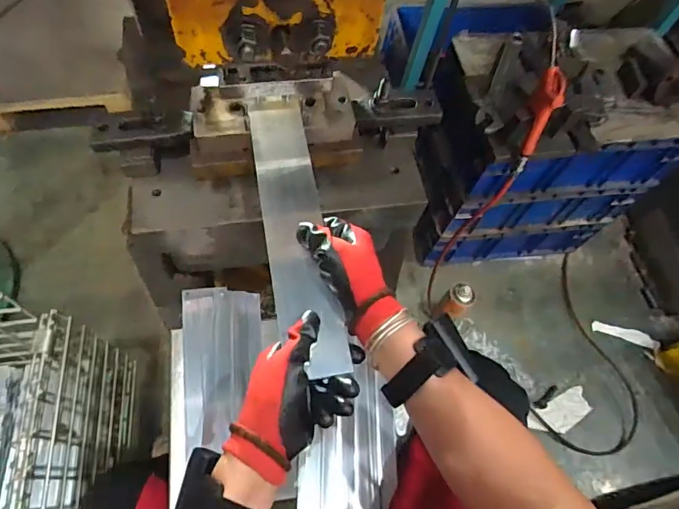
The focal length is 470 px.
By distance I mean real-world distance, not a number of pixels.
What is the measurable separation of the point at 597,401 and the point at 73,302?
53.70 inches

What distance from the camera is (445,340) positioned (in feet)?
1.51

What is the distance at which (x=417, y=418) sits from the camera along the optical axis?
415 mm

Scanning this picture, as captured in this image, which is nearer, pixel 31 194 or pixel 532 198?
pixel 532 198

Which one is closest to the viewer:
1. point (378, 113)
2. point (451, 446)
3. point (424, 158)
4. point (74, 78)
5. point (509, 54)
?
point (451, 446)

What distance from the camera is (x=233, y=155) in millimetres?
560

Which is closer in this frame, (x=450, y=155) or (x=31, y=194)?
(x=450, y=155)

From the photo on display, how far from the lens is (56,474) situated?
2.321 ft

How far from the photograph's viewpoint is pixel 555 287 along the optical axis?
4.726ft

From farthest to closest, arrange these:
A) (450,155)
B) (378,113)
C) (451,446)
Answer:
(450,155) > (378,113) > (451,446)

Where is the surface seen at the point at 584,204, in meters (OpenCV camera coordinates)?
(0.620, -0.128, 1.218)

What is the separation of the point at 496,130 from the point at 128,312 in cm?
95.9

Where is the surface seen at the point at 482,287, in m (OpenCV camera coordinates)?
(0.423, 0.096, 1.415)

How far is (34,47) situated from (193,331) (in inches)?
46.88

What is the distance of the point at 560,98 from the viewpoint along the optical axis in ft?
2.53

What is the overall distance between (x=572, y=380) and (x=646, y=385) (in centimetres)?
21.6

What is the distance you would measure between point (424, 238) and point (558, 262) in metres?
0.46

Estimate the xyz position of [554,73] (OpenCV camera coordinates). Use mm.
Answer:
(351, -297, 777)

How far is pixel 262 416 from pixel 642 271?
1493 mm

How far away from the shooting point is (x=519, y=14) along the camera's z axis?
1210mm

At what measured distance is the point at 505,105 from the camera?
2.913 feet

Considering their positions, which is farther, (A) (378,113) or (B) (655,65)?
(B) (655,65)

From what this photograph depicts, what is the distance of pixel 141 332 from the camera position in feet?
3.90
